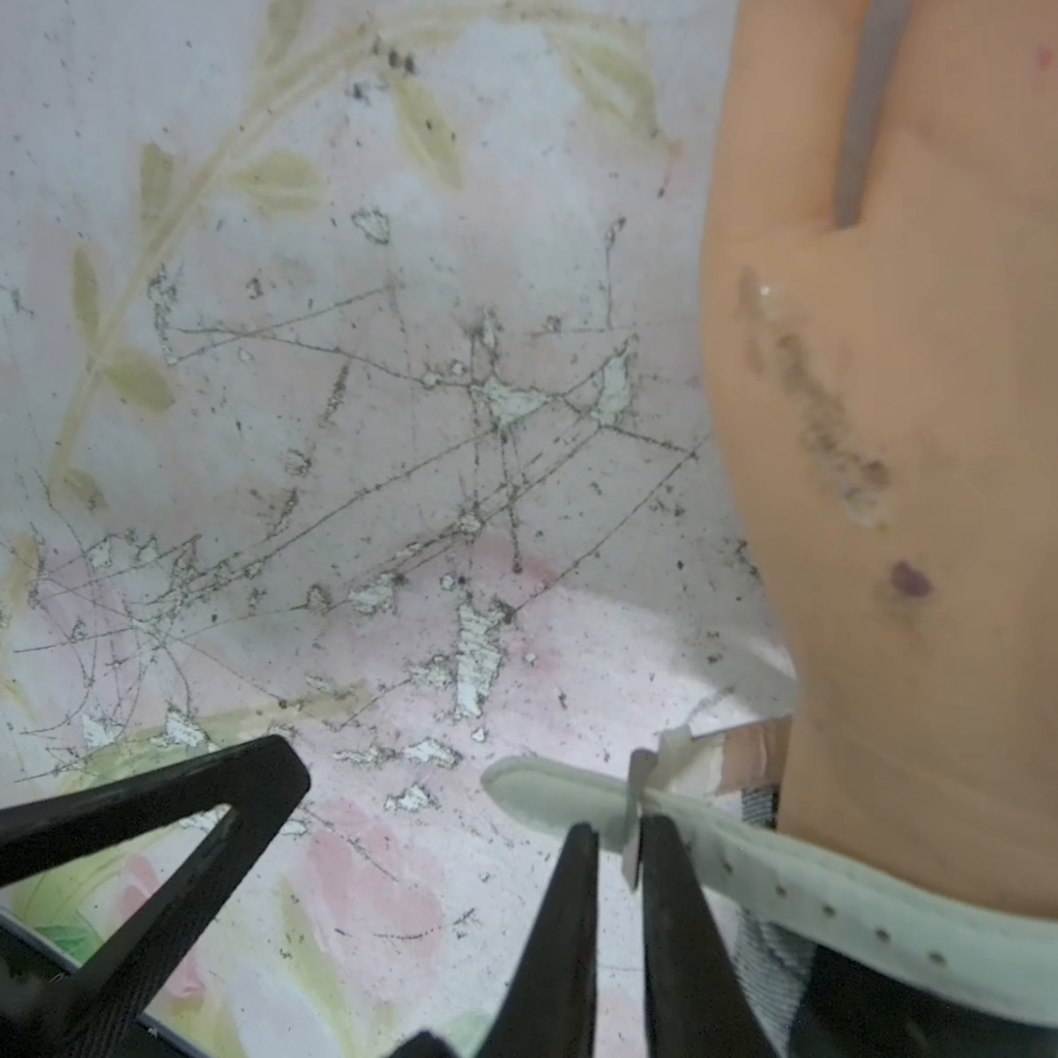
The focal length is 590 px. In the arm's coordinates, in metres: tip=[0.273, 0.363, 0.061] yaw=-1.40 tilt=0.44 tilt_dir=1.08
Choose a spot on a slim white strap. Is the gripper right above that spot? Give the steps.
Slim white strap: pixel (1040, 972)
Where the gripper would land: (648, 789)
Error right in the image ~ 0.057 m
Error up in the image ~ 0.001 m
Image right, in the arm's axes = (cos(yaw), sin(yaw)) = (cos(-1.40), sin(-1.40)) = (0.170, -0.985)
Image up, in the arm's axes = (-sin(yaw), cos(yaw)) = (0.985, 0.170)
Move = error right * image right + error up * image up = 0.057 * (0.170, -0.985) + 0.001 * (0.985, 0.170) = (0.011, -0.056) m
New position = tip + move = (0.273, 0.363) + (0.011, -0.056) = (0.284, 0.307) m
Length of the move = sqrt(0.011**2 + (-0.056)**2) = 0.057 m
Lined up (within 0.02 m)? 0.057 >= 0.02, so no
